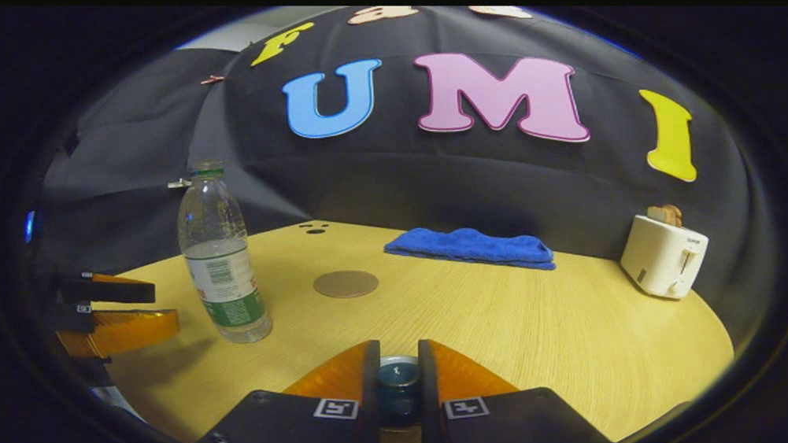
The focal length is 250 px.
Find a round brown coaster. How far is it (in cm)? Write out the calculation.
Pixel: (342, 283)
Edges: (313, 284), (377, 284)
Apparent size = 377 − 313 = 64 px
Actual size ≈ 10.6 cm
Distance = focal length × actual size ÷ apparent size = 250 × 10.6 ÷ 64 = 41.4 cm
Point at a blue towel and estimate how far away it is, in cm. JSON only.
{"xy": [467, 245], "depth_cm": 52.8}
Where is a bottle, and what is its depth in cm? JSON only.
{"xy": [212, 226], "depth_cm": 17.6}
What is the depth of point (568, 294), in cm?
33.9
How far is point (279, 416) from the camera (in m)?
0.06
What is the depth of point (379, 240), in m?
0.63
